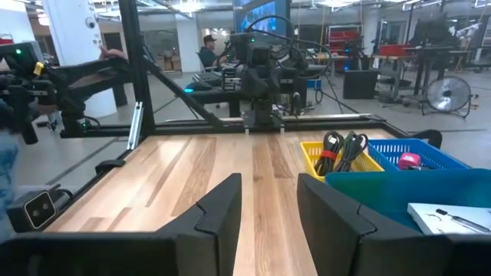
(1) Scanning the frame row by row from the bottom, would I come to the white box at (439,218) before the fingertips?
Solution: yes
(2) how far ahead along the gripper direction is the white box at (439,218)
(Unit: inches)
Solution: 7.1 inches
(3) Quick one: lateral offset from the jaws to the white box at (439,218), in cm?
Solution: 25.1 centimeters right
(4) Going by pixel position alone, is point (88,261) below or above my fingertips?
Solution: below
